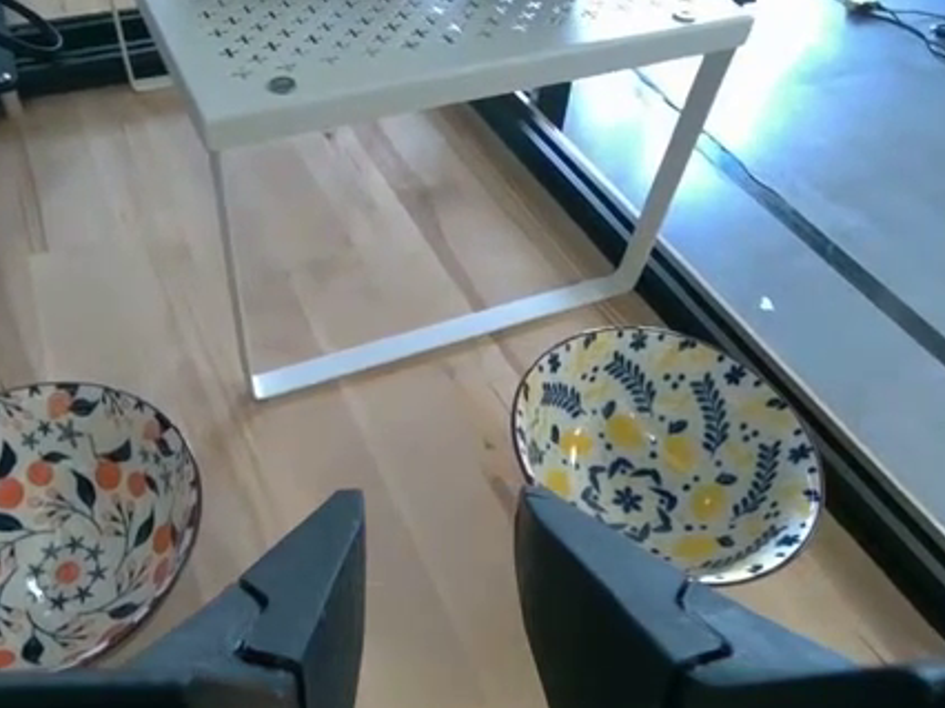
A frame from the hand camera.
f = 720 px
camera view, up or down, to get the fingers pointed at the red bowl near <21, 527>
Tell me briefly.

I'd say down.

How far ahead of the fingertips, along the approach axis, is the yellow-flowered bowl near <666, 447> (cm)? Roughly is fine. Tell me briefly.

Estimated 20 cm.

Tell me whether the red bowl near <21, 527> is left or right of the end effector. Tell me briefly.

Confirmed: left.

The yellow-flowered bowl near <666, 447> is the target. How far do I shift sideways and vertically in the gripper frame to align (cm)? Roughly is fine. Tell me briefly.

Move 12 cm right and 8 cm down.

